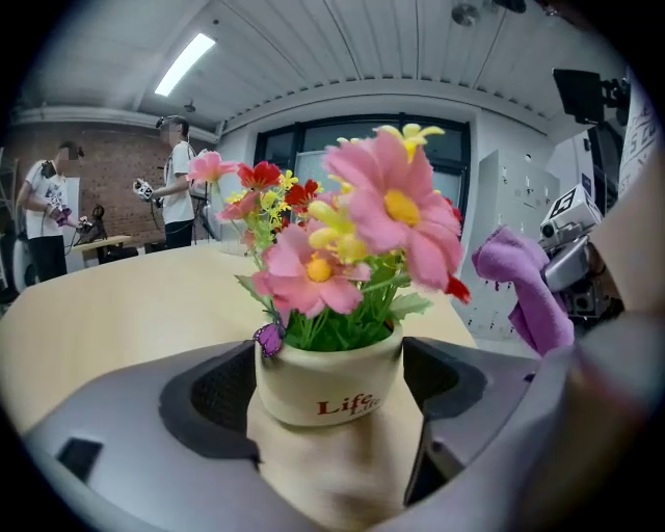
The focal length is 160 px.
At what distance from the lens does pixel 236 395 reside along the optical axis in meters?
0.07

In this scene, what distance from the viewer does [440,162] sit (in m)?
1.65

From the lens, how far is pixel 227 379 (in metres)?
0.06

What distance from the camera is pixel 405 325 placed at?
0.26 m
